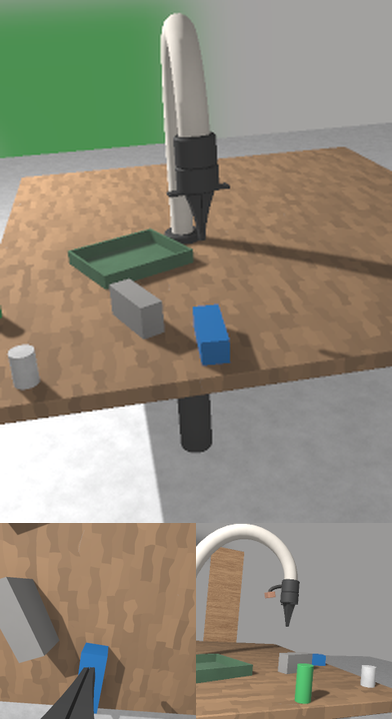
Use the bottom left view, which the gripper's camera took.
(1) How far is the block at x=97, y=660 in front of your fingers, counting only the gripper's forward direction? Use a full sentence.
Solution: Only counting the approach direction, the block at x=97, y=660 is forward of the fingertip plane by 4.2 in.
